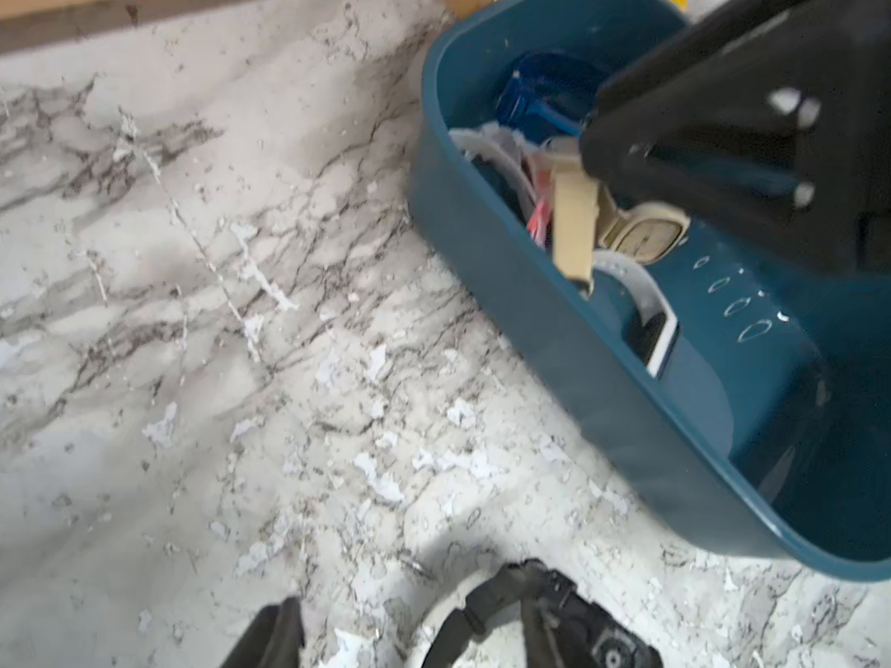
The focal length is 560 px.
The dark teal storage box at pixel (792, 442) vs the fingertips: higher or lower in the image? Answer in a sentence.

In the image, the dark teal storage box at pixel (792, 442) appears higher than the fingertips.

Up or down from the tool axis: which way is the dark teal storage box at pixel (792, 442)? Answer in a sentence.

Move the gripper down.

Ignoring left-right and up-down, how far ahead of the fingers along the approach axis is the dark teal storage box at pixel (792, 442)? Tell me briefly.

About 14.9 cm, forward only.

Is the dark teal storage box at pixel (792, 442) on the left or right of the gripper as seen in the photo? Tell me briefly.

From what I can see, right.

